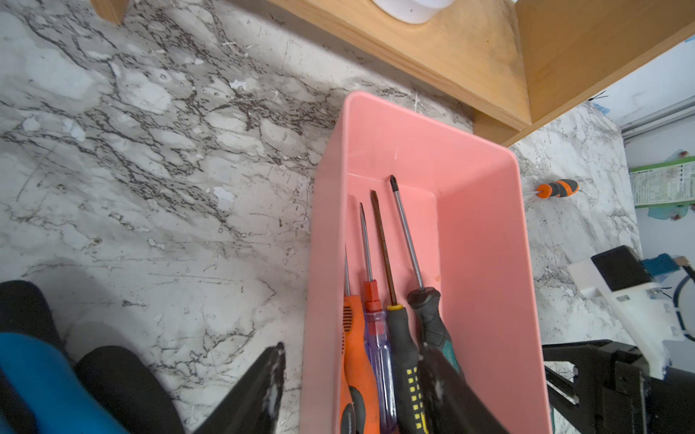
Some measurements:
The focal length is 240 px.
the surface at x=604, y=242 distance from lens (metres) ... 0.43
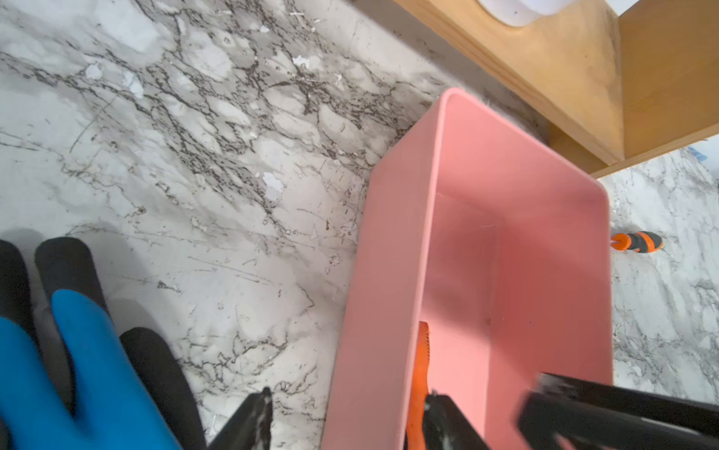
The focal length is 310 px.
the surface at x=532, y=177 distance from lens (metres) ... 0.22
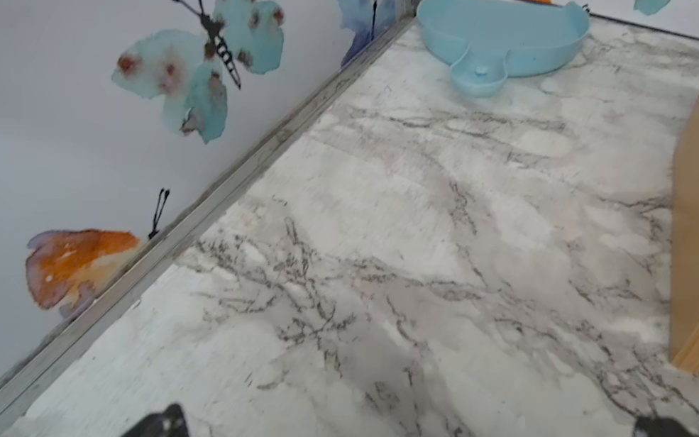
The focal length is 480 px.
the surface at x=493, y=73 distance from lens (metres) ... 0.33
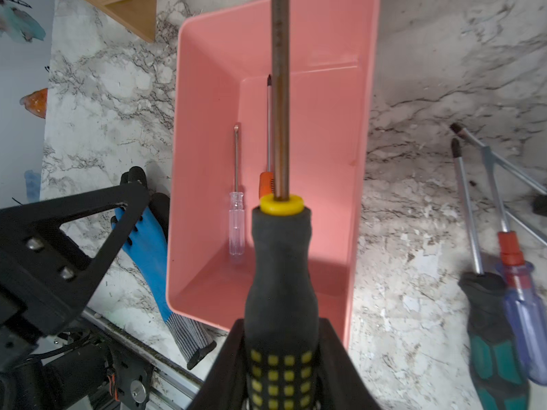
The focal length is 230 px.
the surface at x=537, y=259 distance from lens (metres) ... 0.17
